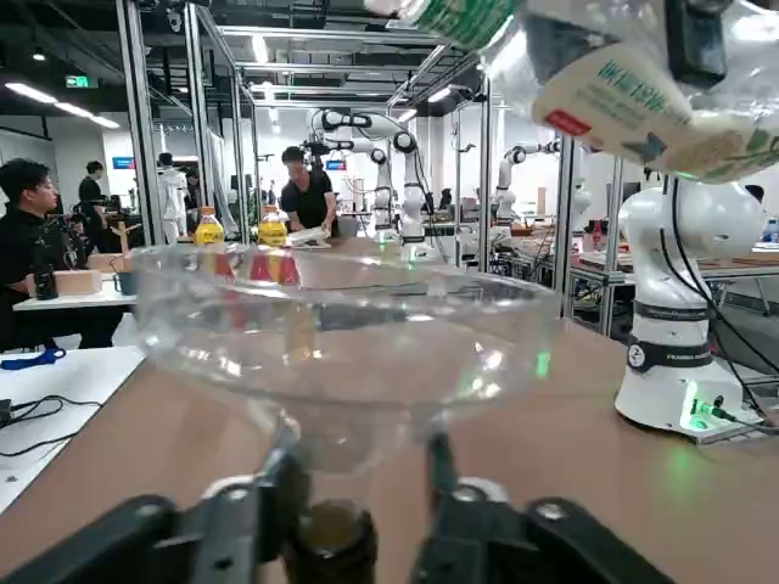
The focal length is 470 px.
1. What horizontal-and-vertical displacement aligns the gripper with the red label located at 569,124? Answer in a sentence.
The alignment correction needed for the red label located at 569,124 in the tool frame is 115 millimetres right and 140 millimetres up.
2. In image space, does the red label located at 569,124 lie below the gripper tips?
No.
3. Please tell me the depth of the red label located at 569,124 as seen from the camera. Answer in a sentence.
Seen from the camera, the red label located at 569,124 lies at a depth of 290 millimetres.
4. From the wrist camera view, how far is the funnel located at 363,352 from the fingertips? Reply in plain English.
Straight-line range from the fingertips to the funnel located at 363,352: 55 millimetres.
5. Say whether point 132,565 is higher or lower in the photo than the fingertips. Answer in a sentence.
Point 132,565 is lower in the photo.
